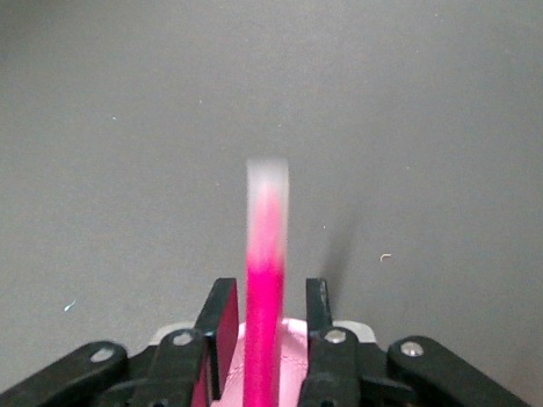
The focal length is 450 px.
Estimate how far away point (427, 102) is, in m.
0.369
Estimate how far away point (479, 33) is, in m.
0.412
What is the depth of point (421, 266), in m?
0.303
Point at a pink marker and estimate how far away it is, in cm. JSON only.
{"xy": [265, 311], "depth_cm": 15.1}
